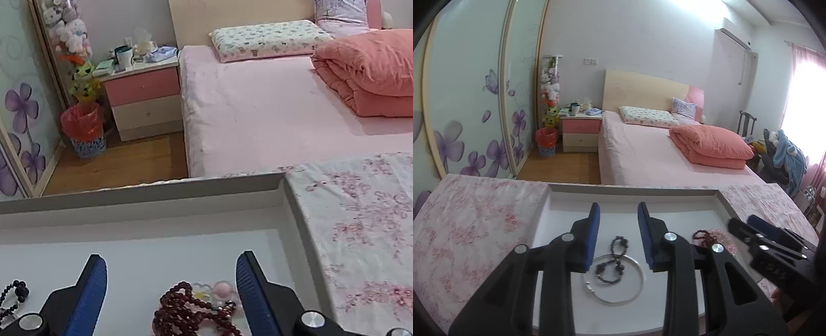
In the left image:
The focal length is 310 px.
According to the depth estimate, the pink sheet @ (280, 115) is 1057 millimeters from the camera.
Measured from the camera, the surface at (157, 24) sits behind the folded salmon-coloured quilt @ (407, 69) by 1049 millimeters.
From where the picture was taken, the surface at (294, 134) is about 956 millimeters away.
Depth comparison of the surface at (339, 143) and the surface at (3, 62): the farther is the surface at (3, 62).
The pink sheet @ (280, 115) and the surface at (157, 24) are 1282 millimeters apart.
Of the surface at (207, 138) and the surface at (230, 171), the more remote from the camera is the surface at (207, 138).
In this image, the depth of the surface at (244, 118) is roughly 1073 millimeters.
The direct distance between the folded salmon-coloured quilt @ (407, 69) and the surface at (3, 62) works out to 1821 millimeters.
